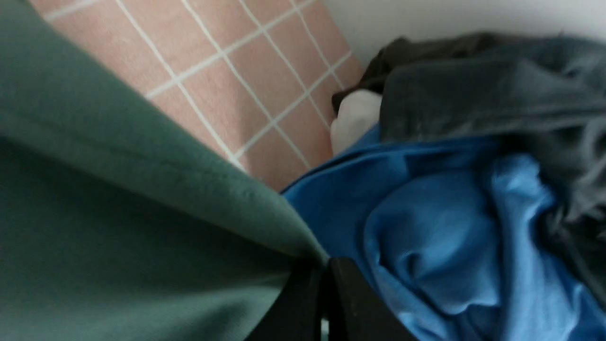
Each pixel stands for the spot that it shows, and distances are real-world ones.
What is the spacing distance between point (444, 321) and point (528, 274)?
0.039m

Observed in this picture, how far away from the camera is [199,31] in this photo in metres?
0.233

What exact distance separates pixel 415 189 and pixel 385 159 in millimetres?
20

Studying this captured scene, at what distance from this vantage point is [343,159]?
0.677 ft

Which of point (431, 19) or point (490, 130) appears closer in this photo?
point (490, 130)

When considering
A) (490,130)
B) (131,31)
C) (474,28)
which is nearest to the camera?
(490,130)

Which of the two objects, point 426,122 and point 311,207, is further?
point 311,207

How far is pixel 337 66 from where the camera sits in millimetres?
319

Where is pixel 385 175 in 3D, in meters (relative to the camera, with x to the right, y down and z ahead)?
(0.035, -0.001, 0.204)

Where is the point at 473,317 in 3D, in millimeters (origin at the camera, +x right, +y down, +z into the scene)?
(67, 57, 179)

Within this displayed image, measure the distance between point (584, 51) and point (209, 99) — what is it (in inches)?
7.26

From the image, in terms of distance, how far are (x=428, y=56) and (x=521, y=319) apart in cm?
13.7

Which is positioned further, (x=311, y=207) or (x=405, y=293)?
(x=311, y=207)

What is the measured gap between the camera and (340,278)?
0.328ft

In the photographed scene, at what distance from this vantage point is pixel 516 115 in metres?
0.177

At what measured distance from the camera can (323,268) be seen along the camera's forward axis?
0.366 feet

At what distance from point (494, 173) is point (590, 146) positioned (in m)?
0.037

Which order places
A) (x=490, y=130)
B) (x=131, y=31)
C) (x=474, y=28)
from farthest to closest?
(x=474, y=28), (x=131, y=31), (x=490, y=130)

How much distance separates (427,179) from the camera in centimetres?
19.5

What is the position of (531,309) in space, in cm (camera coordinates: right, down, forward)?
(9.0, 5.4, 17.7)

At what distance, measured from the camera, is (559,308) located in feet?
0.605

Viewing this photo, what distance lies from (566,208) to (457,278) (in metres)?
0.055

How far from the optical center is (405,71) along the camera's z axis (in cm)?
20.2
